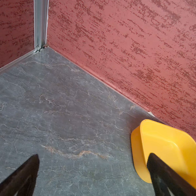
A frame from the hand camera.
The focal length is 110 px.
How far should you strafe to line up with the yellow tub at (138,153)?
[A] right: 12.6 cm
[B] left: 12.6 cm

[A]

